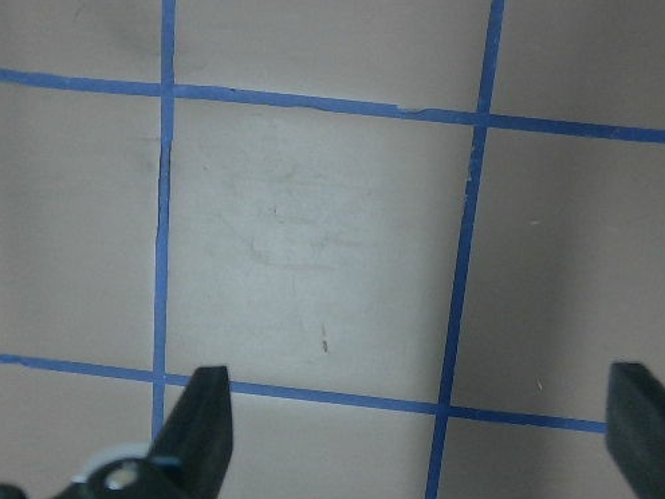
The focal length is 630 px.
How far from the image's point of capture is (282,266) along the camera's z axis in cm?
50.3

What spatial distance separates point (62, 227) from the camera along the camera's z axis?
516 millimetres

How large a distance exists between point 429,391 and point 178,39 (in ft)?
1.107

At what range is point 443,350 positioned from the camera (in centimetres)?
50.5

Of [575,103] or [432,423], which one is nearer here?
[575,103]

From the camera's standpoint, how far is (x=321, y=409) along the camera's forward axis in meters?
0.530

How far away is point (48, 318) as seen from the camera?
53.8cm

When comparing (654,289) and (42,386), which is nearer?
(654,289)

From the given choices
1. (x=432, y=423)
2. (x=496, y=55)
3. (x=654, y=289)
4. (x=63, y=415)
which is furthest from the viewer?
(x=63, y=415)

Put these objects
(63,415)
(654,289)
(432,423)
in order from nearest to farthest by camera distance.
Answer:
(654,289), (432,423), (63,415)

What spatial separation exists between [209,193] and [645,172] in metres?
0.332

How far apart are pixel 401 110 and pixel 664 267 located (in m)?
0.235

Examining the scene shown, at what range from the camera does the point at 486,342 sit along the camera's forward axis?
499 millimetres

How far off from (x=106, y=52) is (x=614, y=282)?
42.5 cm

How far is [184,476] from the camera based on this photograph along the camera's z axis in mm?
115

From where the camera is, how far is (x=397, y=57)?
45.3cm

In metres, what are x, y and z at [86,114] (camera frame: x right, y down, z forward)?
(-0.189, -0.104, 0.491)

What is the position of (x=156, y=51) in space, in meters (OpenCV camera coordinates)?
(-0.132, -0.148, 0.473)

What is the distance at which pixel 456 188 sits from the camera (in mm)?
471

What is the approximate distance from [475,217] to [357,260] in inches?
3.85

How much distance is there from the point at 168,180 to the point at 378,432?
10.54 inches

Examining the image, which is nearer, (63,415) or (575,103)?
(575,103)

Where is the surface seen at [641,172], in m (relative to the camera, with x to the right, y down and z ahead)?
(0.230, -0.057, 0.452)
